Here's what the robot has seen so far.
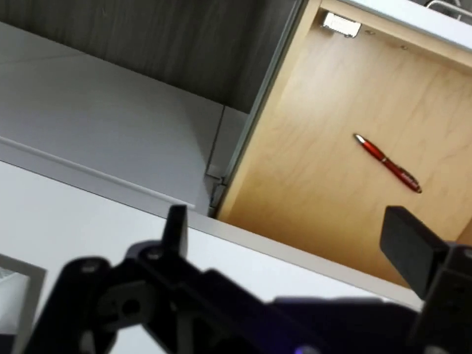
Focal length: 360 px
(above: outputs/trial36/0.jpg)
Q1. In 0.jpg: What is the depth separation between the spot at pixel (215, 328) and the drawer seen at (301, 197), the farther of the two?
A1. 0.47 m

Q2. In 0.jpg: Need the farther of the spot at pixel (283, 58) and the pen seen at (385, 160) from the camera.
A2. the pen seen at (385, 160)

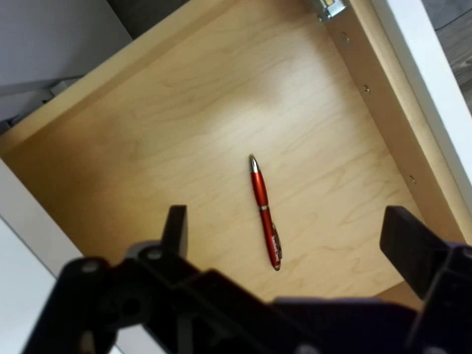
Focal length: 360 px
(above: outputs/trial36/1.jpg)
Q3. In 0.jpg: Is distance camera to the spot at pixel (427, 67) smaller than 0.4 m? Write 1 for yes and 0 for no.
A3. 0

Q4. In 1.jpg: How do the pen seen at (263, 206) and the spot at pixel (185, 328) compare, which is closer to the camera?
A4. the spot at pixel (185, 328)

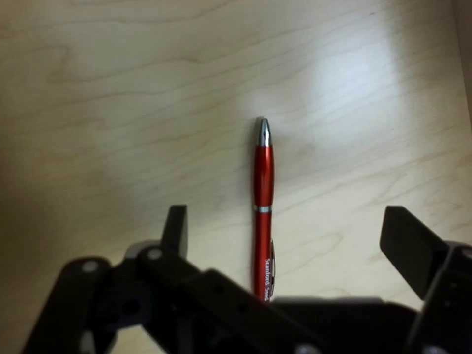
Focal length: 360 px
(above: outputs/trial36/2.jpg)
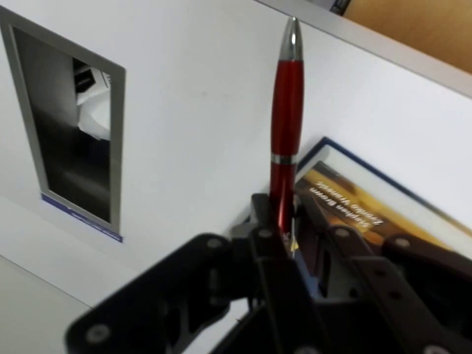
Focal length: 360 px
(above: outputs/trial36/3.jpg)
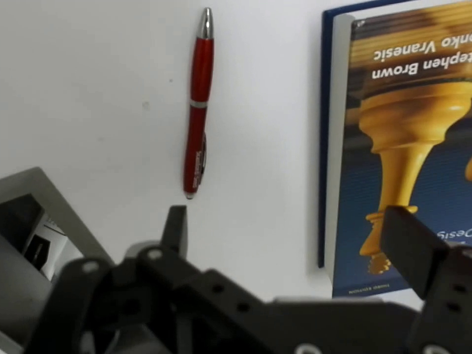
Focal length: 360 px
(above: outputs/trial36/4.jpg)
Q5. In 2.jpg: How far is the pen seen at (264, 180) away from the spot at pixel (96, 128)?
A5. 0.10 m

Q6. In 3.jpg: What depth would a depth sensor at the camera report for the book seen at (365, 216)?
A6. 0.33 m

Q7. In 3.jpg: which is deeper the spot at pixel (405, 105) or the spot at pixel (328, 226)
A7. the spot at pixel (405, 105)

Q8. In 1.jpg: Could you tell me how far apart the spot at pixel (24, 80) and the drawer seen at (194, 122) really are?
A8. 0.16 m

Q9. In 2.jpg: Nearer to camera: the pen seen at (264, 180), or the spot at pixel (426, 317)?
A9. the spot at pixel (426, 317)

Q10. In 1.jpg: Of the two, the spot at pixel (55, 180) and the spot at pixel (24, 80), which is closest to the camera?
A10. the spot at pixel (24, 80)

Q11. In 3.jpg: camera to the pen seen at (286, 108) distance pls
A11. 0.15 m

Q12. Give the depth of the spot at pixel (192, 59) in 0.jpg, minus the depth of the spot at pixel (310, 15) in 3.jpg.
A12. 0.80 m

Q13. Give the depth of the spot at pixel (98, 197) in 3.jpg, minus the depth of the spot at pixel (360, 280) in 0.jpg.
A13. 0.16 m

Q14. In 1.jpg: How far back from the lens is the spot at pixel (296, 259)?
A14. 0.41 m

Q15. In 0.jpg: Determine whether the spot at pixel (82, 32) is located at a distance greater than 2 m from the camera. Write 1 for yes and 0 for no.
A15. 0

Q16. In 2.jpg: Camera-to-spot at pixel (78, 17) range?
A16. 0.19 m

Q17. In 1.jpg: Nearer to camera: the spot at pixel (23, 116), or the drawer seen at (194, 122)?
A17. the spot at pixel (23, 116)

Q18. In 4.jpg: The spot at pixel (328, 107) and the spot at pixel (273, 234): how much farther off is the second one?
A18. 0.07 m

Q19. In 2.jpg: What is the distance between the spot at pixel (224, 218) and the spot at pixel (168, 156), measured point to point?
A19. 0.05 m

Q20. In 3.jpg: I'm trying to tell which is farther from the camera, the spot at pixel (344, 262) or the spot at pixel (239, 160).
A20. the spot at pixel (239, 160)

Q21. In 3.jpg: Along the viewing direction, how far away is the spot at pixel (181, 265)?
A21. 0.11 m

